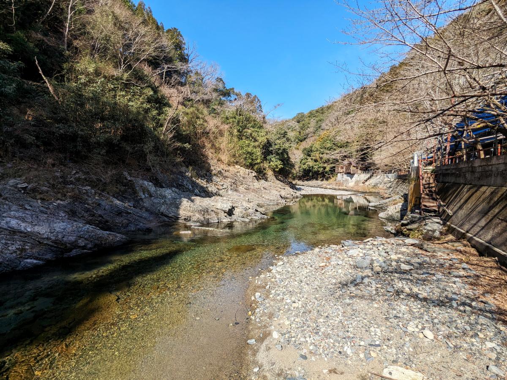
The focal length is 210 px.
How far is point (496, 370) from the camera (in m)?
2.746
